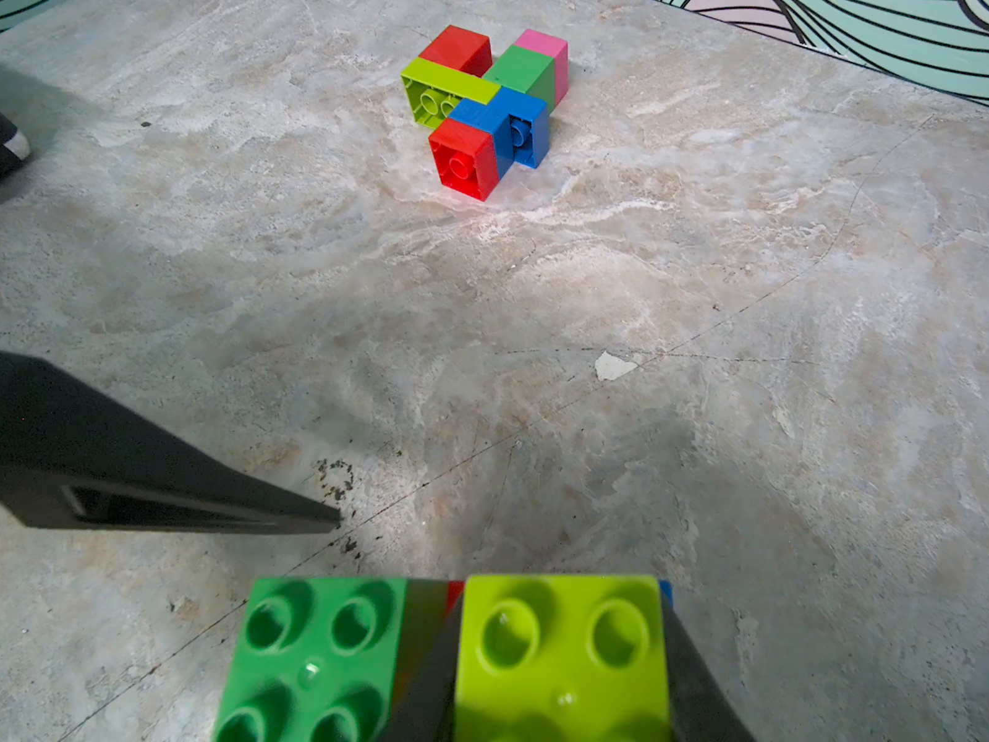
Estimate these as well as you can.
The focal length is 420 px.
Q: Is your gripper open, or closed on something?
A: Your gripper is closed on a lime green toy brick.
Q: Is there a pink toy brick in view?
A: Yes, there is a pink toy brick at the far end of the cluster.
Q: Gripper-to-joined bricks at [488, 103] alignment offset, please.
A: left: 42 mm and up: 108 mm
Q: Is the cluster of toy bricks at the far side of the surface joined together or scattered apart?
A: The bricks in that cluster are joined together.
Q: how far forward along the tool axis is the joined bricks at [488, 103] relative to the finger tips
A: 229 mm
